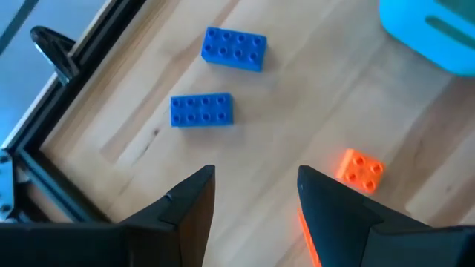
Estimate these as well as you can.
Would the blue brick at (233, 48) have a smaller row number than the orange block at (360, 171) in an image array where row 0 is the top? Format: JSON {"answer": "yes"}
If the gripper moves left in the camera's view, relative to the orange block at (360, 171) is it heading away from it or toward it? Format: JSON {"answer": "away from it"}
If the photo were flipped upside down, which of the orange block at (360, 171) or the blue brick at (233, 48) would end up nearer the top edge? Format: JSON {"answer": "the orange block"}
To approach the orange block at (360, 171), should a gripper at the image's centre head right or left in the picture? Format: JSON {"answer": "right"}
